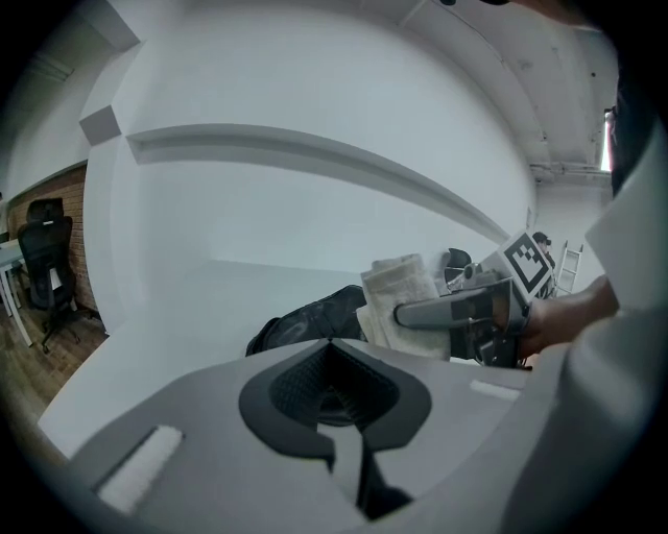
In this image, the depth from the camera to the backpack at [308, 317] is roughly 36 cm.
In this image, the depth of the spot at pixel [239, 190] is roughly 76 cm.
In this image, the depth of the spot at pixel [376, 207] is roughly 100 cm.
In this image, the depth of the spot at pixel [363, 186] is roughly 94 cm.
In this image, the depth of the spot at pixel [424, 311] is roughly 15 cm.
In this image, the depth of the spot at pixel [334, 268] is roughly 105 cm.
